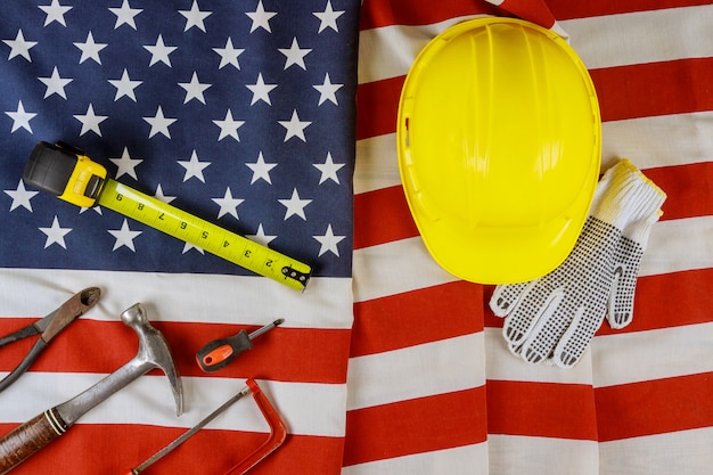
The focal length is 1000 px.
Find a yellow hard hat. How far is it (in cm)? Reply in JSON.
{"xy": [499, 149], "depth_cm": 99.4}
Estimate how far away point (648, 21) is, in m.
1.142
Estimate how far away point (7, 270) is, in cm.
105.5
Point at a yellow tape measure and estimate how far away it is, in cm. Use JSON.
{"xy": [153, 211], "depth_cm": 105.4}
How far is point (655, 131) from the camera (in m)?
1.141
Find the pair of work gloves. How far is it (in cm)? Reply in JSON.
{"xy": [586, 276], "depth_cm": 111.8}
